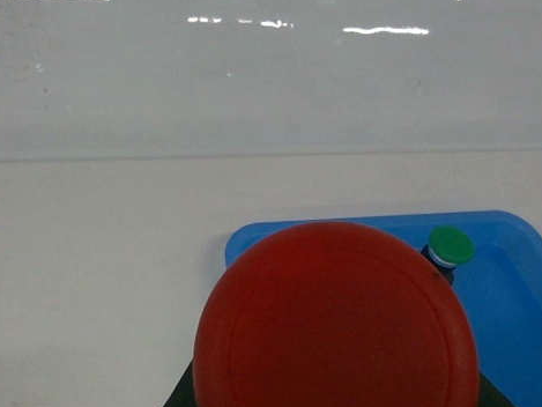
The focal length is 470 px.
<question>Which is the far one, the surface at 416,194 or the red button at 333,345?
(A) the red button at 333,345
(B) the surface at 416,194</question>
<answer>B</answer>
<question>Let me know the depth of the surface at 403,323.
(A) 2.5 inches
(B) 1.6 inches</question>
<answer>A</answer>
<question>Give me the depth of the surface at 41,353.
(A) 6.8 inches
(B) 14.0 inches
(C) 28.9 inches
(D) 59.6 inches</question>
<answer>B</answer>
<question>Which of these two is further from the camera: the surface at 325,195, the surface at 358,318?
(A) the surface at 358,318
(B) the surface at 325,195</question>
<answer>B</answer>
